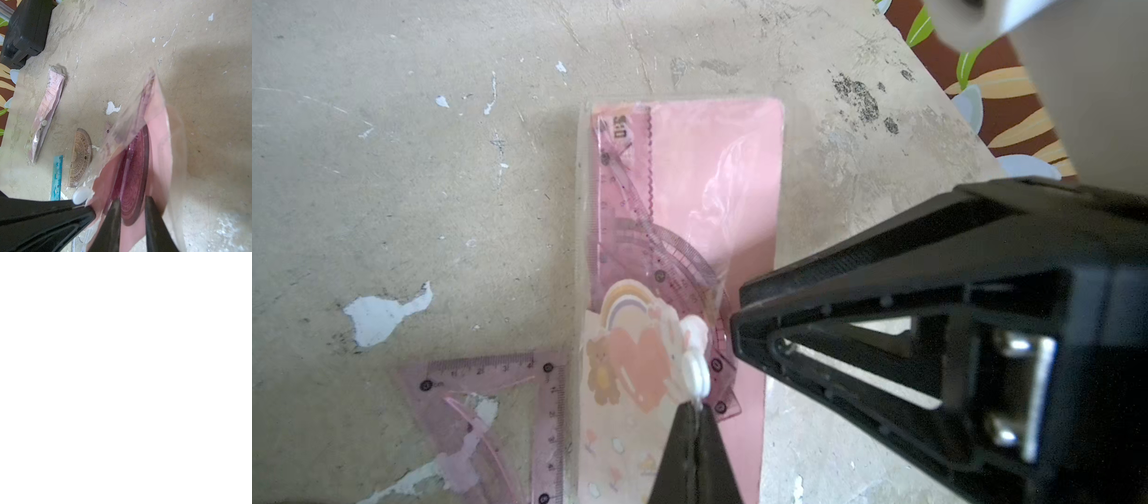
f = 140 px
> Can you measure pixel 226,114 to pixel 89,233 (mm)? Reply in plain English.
Measured point to point, pixel 226,114 and pixel 89,233 are 232 mm apart.
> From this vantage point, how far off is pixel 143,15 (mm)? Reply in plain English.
The camera sees pixel 143,15 at a depth of 221 mm.
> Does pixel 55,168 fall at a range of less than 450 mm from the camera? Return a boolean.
true
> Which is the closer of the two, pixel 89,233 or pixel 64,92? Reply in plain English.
Weighing pixel 89,233 against pixel 64,92 for camera distance, the nearer is pixel 89,233.
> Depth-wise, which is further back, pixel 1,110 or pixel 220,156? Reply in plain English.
Depth comparison of pixel 1,110 and pixel 220,156: the farther is pixel 1,110.
